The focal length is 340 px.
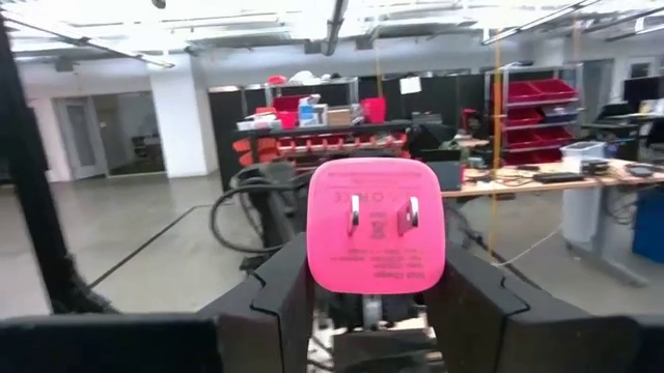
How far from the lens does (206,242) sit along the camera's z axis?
11.394ft

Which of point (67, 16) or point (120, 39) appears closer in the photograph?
point (67, 16)

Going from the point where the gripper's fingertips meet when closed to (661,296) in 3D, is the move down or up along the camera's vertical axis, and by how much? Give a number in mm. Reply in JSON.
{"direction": "down", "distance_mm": 698}

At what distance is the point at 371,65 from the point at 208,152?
3.115 m

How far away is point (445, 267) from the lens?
81 millimetres

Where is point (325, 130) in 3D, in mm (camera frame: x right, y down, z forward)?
(-50, -369, 2126)

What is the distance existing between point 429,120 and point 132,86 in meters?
4.612

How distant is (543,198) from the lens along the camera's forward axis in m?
4.384

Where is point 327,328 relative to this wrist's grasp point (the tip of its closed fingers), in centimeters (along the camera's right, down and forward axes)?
(-2.3, 29.5, 62.9)

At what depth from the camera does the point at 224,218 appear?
4111 mm

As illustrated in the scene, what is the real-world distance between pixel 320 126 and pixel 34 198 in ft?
5.642

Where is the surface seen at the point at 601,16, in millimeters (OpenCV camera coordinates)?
(3899, -2504, 4794)

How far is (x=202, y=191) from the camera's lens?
529.6 centimetres

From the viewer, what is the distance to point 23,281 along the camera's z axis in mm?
2861

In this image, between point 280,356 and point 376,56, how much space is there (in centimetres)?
560.0

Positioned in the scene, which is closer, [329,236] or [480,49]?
[329,236]

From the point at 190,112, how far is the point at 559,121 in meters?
5.625

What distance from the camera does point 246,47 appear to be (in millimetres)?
5219

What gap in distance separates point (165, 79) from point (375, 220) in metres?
6.158

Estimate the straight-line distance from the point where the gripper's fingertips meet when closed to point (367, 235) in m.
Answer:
0.024

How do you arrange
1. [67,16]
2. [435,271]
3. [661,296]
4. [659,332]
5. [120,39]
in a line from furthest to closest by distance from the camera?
1. [120,39]
2. [67,16]
3. [661,296]
4. [435,271]
5. [659,332]

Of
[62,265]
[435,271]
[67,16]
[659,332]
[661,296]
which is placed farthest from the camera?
[67,16]

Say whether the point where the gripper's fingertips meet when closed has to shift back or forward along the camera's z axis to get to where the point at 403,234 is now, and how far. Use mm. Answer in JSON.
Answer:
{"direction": "back", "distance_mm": 24}

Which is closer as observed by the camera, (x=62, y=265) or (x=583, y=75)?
(x=62, y=265)

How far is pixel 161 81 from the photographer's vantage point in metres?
5.331

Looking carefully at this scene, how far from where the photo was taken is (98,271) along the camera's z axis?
2976 millimetres

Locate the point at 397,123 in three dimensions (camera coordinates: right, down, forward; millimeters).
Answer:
(420, -417, 2163)
